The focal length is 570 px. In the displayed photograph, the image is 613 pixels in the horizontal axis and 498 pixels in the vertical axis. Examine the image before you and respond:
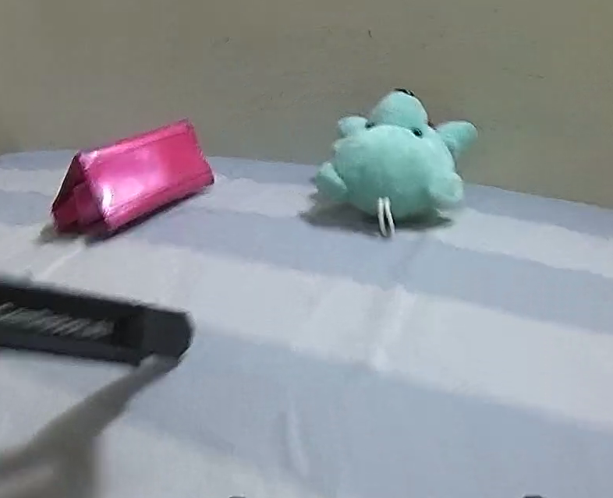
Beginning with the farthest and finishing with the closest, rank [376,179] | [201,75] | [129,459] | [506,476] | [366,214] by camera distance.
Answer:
[201,75]
[366,214]
[376,179]
[129,459]
[506,476]

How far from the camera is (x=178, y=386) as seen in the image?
0.757 ft

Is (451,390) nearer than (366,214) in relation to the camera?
Yes

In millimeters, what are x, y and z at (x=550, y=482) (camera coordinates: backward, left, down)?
(-167, -79, 74)

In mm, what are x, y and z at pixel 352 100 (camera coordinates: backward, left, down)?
(-442, -32, -116)

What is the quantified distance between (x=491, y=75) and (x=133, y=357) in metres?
0.309

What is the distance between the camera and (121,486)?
18.3 centimetres

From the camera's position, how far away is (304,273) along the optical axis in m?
0.310

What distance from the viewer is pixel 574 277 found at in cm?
29.2

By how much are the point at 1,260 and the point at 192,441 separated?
0.826 feet

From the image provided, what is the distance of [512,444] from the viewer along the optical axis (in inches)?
7.26

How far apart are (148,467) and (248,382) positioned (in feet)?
0.182

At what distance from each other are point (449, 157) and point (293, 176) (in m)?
0.144

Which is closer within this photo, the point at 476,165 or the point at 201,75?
the point at 476,165

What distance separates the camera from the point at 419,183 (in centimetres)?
34.1

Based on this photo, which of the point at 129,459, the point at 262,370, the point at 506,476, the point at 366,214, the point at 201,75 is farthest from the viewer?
the point at 201,75

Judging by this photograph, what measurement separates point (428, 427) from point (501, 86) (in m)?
0.277

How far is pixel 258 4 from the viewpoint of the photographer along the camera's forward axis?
44.3 cm

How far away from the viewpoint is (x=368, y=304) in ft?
0.907

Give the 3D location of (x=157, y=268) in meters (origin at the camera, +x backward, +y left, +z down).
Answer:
(-0.331, 0.086, 0.009)

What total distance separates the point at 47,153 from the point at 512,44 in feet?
1.652

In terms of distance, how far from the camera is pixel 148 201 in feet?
1.302

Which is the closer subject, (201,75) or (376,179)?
(376,179)
